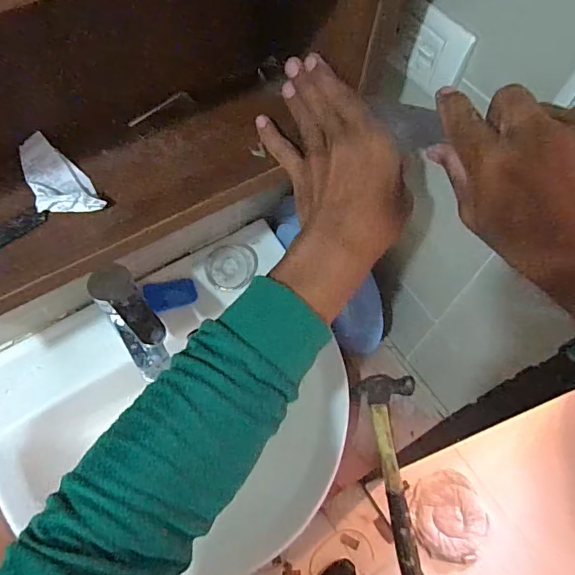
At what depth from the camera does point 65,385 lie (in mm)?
612

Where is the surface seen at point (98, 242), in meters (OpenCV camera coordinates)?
(-0.150, -0.037, 0.367)

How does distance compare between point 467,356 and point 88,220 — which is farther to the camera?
point 467,356

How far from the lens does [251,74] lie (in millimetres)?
440

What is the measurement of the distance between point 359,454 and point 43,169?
54.8 centimetres

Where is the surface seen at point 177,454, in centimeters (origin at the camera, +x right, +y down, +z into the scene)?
(-6.3, 9.3, 27.3)

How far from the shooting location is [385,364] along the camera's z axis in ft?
2.451

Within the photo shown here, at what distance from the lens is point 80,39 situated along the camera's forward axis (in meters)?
0.376

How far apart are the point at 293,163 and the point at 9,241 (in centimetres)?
23.0

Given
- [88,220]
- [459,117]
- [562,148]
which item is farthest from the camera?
[88,220]

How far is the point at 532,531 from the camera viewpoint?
1.293 m

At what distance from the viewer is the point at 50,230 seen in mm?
361

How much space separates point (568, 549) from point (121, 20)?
1.429m

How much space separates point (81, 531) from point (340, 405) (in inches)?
17.17

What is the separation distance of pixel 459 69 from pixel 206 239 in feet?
1.374

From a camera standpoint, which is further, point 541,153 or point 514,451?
point 514,451

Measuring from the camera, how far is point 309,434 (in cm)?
63.3

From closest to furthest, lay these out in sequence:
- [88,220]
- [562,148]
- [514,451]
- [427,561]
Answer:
[562,148]
[88,220]
[427,561]
[514,451]

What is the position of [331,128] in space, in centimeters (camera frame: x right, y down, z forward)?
(3.4, -12.7, 37.7)

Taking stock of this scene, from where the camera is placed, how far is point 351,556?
1227 millimetres

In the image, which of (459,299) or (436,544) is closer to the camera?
(459,299)

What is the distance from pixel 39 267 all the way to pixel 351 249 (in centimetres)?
23.5

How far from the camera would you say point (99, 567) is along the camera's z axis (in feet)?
0.767
